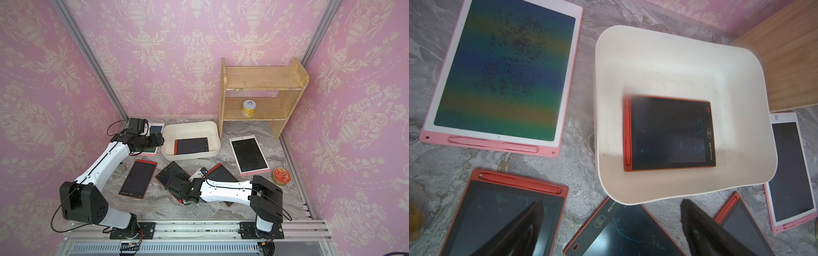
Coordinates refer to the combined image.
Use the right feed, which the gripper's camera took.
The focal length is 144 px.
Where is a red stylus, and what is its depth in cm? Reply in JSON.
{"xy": [628, 133], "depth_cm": 28.1}
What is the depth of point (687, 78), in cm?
34.6
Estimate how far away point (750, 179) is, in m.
0.279
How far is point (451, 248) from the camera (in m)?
0.198
